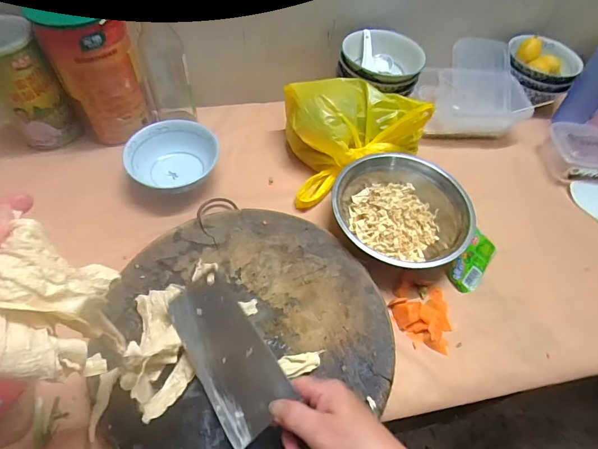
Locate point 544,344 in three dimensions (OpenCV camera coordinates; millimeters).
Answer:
(341, 166, 529)

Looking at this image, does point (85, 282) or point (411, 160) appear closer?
point (85, 282)

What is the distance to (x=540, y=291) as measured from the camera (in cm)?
57.8

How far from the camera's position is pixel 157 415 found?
408 mm

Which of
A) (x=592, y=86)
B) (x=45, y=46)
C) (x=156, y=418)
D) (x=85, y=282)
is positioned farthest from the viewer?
(x=592, y=86)

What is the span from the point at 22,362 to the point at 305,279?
333mm

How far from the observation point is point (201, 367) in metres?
0.410

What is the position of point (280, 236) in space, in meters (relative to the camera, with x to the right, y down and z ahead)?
(-0.027, 0.017, 0.557)

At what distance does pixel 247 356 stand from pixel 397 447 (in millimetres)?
164

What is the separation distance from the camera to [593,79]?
28.03 inches

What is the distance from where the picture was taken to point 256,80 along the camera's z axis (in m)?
0.784

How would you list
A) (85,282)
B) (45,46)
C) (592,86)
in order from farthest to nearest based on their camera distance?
(592,86), (45,46), (85,282)

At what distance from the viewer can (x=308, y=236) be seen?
0.558m

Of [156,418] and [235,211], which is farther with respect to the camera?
[235,211]

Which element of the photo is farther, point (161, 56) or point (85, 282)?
point (161, 56)

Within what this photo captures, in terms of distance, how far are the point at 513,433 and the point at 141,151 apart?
125.8 centimetres

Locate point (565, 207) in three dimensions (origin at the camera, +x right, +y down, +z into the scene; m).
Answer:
(0.464, -0.029, 0.666)

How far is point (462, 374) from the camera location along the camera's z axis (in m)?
0.501

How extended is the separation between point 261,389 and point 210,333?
85mm

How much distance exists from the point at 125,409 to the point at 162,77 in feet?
1.684

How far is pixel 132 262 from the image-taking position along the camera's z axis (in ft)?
1.706

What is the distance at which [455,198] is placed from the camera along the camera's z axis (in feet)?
1.946

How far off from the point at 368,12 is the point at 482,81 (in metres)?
0.259
